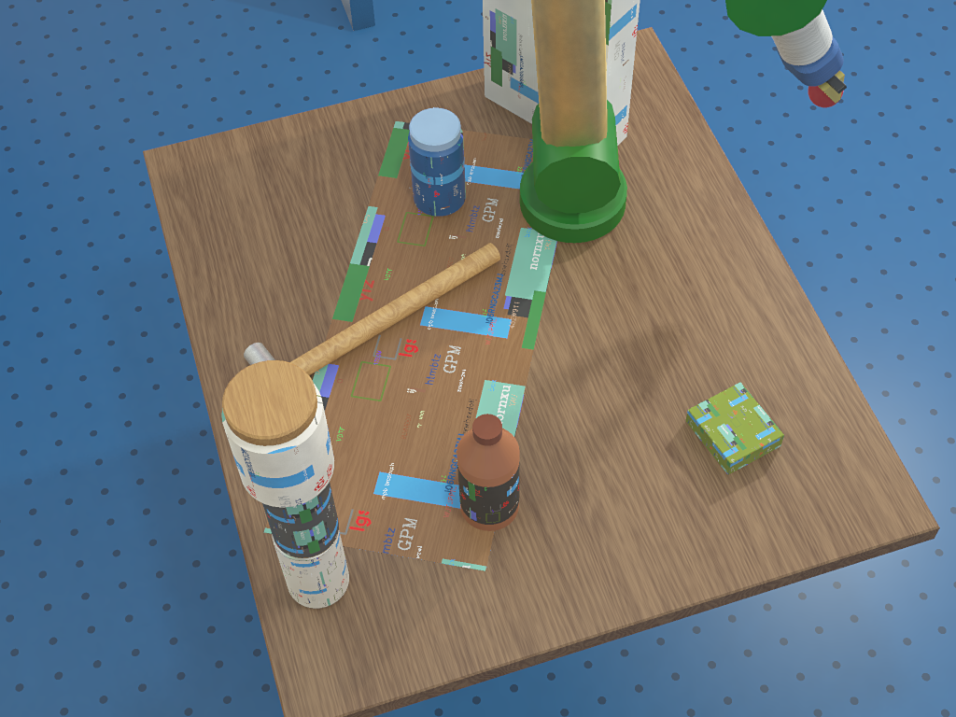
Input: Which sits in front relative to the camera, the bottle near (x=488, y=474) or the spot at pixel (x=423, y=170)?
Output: The bottle near (x=488, y=474).
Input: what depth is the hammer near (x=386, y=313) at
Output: Approx. 5.4 feet.
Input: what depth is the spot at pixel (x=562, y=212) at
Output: Approx. 5.6 feet.
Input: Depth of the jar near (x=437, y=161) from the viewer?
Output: Approx. 5.5 feet.
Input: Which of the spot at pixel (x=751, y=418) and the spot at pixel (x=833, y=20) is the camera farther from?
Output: The spot at pixel (x=833, y=20).
